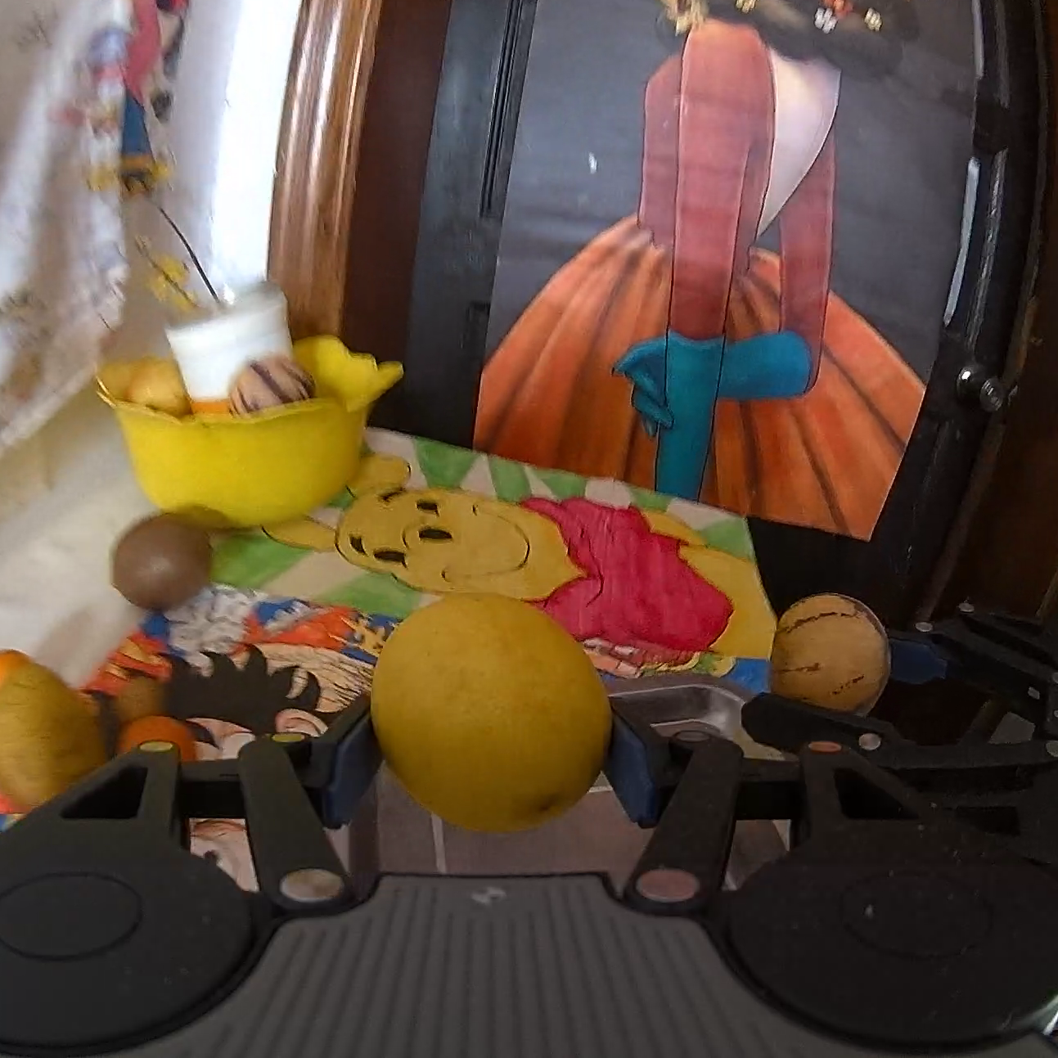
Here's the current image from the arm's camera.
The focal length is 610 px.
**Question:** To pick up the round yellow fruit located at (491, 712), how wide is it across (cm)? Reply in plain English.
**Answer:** For the round yellow fruit located at (491, 712), the width is 4.8 cm.

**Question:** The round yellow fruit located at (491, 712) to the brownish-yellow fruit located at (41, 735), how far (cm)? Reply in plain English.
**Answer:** Taking depth into account, the round yellow fruit located at (491, 712) and the brownish-yellow fruit located at (41, 735) are 17.0 cm apart.

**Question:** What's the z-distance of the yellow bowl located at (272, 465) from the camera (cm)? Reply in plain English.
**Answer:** As far as I can tell, the yellow bowl located at (272, 465) is 34.8 cm from the camera.

